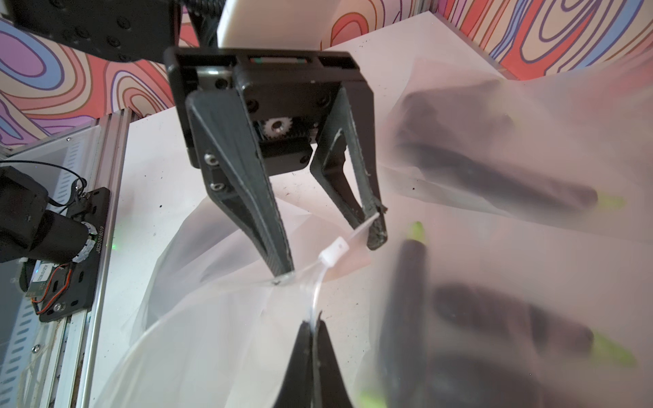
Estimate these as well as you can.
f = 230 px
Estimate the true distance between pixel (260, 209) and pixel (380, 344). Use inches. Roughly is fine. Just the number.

9

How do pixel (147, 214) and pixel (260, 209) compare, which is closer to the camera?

pixel (260, 209)

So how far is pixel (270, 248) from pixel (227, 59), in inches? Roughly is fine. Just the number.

3

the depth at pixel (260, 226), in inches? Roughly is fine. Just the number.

4

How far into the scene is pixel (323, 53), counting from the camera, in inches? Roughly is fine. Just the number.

5

